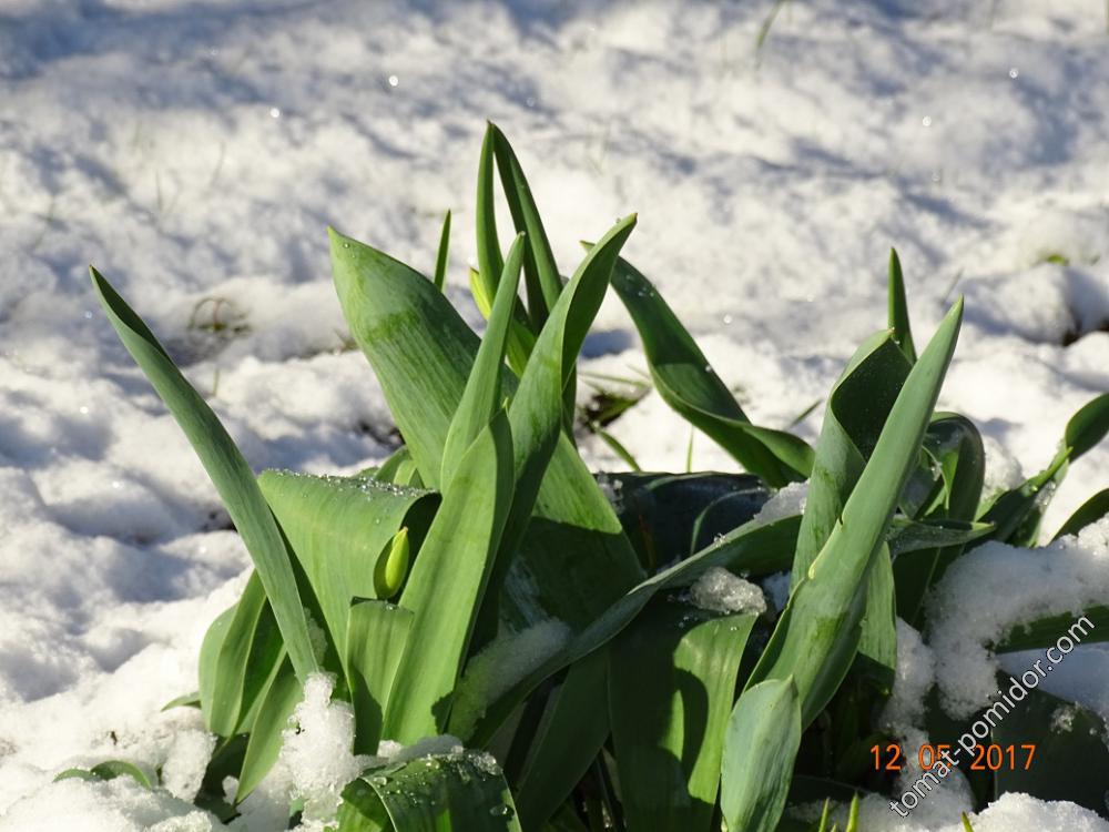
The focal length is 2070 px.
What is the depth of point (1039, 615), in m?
0.737
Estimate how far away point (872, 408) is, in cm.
69.2
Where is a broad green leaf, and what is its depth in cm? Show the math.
Position in the image: (425, 408)
Endpoints: (332, 232), (604, 608)
Apparent span = √((604 - 332)² + (608 - 232)²) = 464 px
Actual span ≈ 16.0 cm
Distance from the camera = focal length · actual span / apparent span = 2070 · 16.0 / 464 = 71.4 cm
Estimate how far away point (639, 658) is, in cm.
68.3
